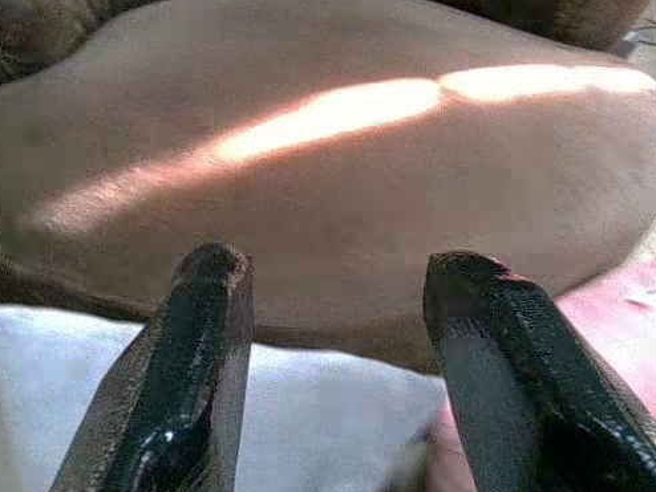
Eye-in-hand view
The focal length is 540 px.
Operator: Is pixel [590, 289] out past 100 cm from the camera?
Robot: Nope.
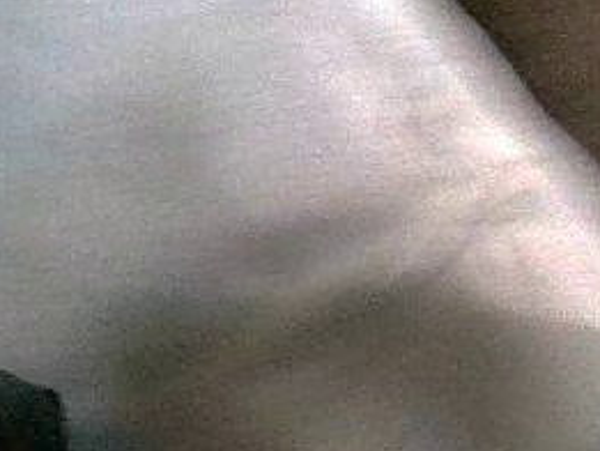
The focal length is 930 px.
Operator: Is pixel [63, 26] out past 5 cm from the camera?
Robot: Yep.
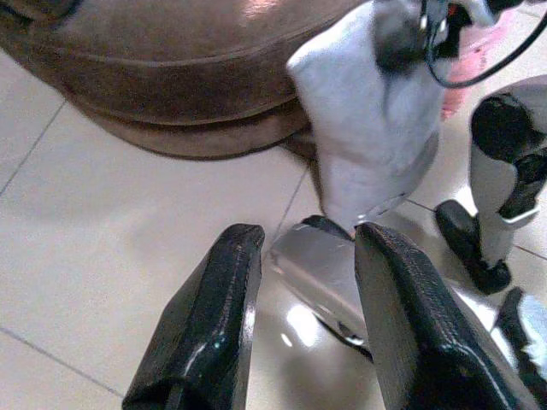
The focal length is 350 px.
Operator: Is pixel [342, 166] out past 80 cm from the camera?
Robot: Nope.
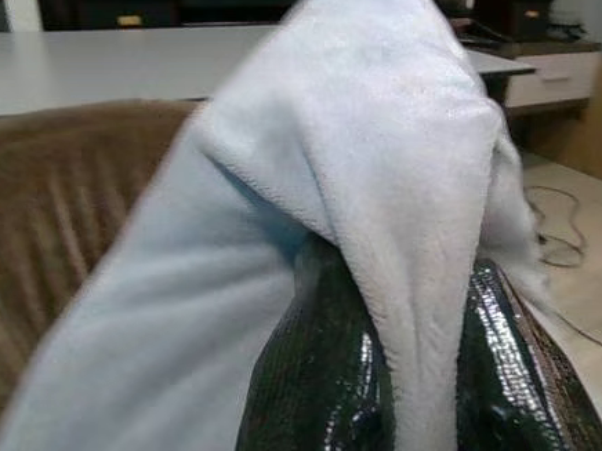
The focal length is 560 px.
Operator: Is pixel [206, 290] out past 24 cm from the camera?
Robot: Nope.
